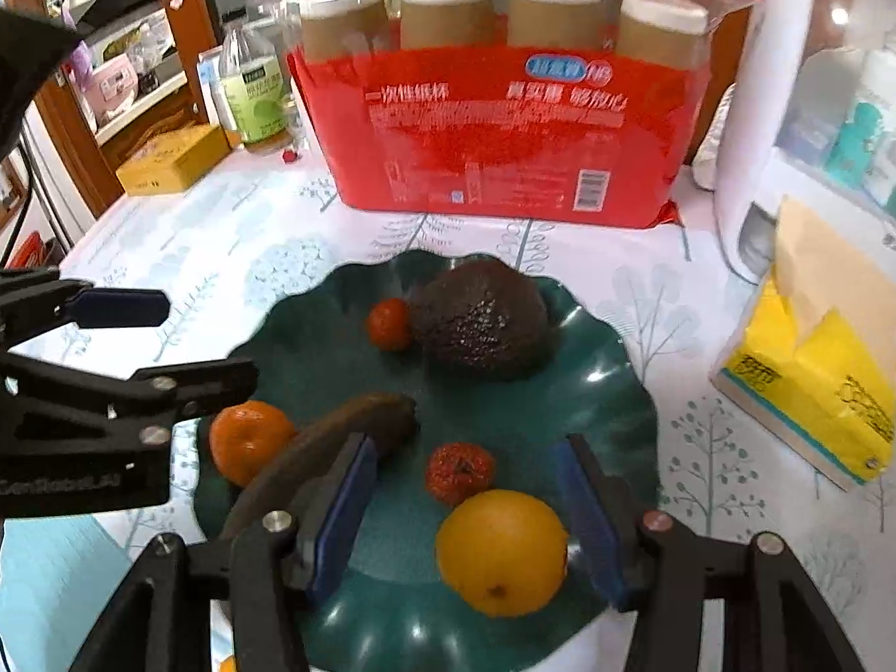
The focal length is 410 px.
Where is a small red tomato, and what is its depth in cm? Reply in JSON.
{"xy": [390, 325], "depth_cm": 22.5}
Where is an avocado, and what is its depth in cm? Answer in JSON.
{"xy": [481, 321], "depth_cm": 19.0}
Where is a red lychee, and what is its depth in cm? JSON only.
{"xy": [459, 472], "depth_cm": 16.6}
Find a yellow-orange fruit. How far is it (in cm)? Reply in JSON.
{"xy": [501, 553], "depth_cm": 12.7}
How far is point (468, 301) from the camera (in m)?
0.193
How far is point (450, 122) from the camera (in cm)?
23.6
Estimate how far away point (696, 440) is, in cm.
19.6
